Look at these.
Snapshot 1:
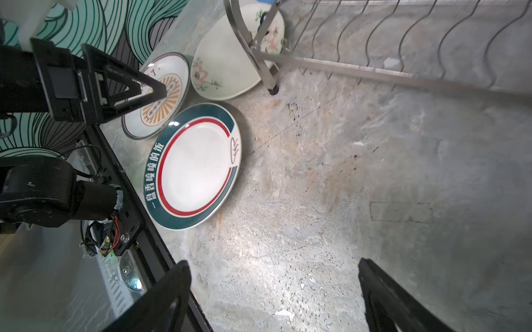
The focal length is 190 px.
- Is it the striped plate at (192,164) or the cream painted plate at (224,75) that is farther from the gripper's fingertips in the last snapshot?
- the cream painted plate
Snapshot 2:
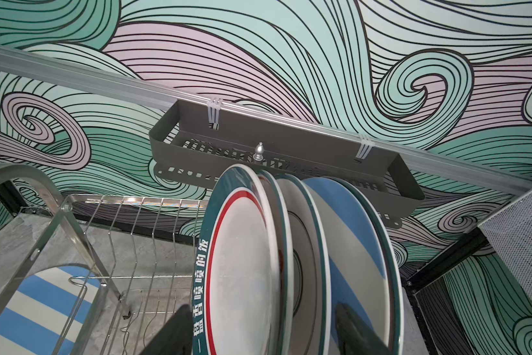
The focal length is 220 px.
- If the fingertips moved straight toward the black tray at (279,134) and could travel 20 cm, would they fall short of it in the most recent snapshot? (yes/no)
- yes
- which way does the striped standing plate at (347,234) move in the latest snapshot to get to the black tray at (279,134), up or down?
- up
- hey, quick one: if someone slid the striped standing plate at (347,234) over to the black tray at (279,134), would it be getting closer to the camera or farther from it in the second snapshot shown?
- farther
